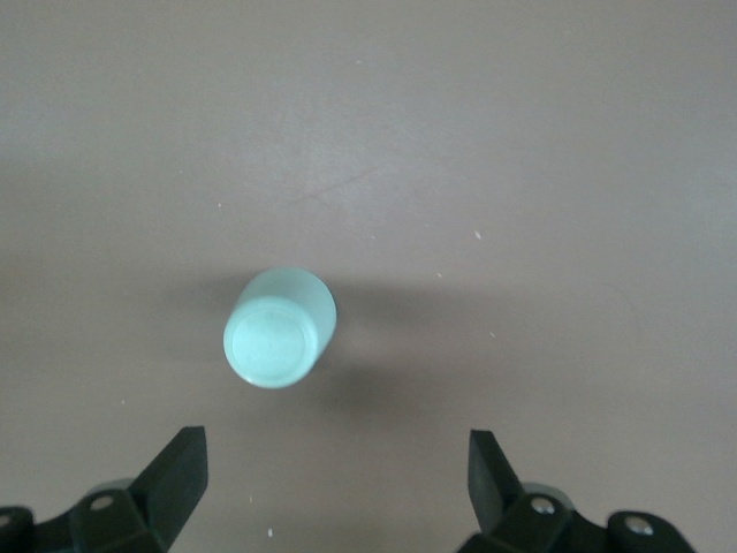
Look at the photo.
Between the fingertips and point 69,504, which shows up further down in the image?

point 69,504

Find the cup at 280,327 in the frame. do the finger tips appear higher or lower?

lower

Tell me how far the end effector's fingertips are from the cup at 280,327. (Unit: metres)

0.113 m

